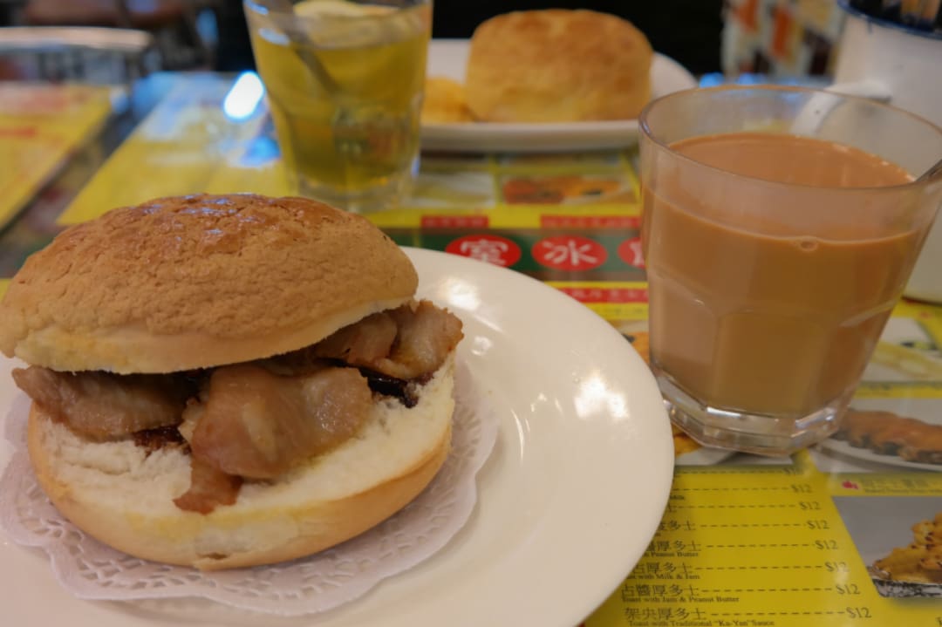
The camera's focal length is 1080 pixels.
Prompt: For this image, determine the depth of the bun bottom half.
1. 78cm
2. 28cm
3. 130cm
4. 46cm
Response: 2.

Prompt: For this image, determine the depth of the bun on background plate at 556,67.
1. 51cm
2. 30cm
Response: 1.

Prompt: For this image, determine the depth of the white ceramic plate at 535,133.
1. 50cm
2. 29cm
Response: 1.

